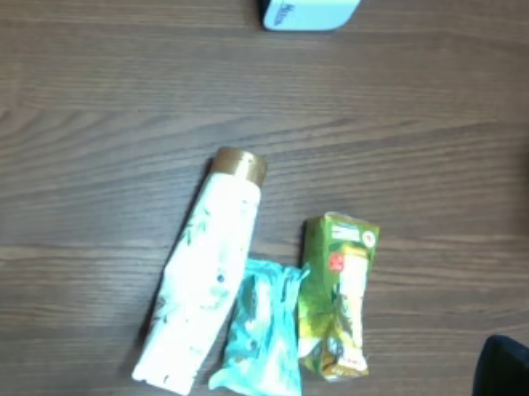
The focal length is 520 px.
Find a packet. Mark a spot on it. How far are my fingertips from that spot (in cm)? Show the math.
Where the fingertips would meet: at (187, 365), depth ≈ 9.5 cm
Packet: at (340, 242), depth ≈ 44.4 cm
Forward = object depth − fingertip depth = 44.4 − 9.5 = 34.9 cm
Right of the fingertips ≈ 12.7 cm
Down from the fingertips ≈ 1.9 cm
Total distance = √(forward² + right² + down²) = √(34.9² + 12.7² + 1.9²) = 37.2 cm
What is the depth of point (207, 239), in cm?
43.7
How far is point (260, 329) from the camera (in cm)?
43.4
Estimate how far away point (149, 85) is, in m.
0.50
